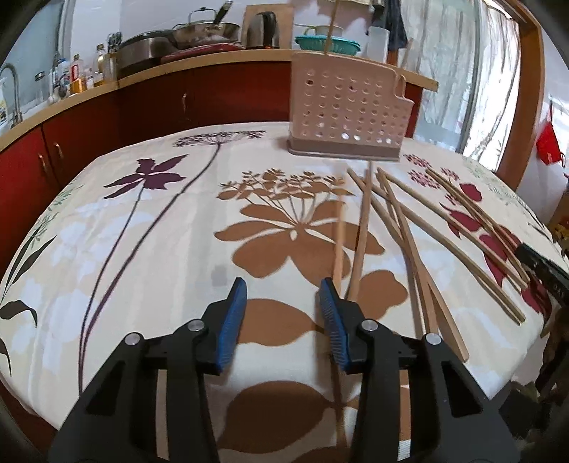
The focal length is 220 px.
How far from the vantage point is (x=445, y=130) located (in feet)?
3.761

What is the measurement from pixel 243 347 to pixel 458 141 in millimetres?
1830

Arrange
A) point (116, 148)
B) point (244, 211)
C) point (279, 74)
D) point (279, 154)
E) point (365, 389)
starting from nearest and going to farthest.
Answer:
point (365, 389) < point (244, 211) < point (279, 154) < point (279, 74) < point (116, 148)

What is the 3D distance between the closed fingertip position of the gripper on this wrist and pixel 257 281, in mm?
17

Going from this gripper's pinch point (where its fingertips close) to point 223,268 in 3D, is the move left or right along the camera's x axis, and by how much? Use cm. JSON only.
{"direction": "left", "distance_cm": 4.0}

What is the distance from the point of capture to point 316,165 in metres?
0.271

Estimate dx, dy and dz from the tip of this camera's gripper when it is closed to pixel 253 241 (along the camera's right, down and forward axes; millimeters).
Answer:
(-22, -26, 32)

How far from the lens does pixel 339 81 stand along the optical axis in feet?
0.734

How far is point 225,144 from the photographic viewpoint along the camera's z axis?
0.320 m

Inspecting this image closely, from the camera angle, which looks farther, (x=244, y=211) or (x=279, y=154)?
(x=279, y=154)

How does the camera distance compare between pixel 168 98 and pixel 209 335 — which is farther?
pixel 168 98

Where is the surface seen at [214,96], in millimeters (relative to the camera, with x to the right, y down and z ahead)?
(-220, -426, 581)

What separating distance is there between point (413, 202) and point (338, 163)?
114 mm

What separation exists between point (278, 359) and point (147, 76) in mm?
871

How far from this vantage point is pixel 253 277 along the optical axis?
0.137 meters

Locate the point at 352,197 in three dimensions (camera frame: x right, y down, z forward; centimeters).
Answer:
(7.1, -3.4, 21.7)

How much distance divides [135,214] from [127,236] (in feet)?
0.106

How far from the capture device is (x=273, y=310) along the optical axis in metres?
0.121

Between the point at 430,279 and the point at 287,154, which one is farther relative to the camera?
the point at 287,154

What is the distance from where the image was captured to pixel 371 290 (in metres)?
0.132

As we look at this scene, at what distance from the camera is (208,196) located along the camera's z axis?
0.207m

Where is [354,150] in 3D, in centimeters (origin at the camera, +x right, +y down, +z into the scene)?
(10.3, -11.5, 29.2)

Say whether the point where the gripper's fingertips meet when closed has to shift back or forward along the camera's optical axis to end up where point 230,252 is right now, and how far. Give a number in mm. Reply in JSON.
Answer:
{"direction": "forward", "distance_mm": 23}

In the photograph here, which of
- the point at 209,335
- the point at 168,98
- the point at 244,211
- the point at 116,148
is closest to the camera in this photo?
the point at 209,335

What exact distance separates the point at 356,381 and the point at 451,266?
5.10 inches

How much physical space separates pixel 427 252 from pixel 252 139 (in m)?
0.305

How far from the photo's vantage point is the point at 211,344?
0.071 m
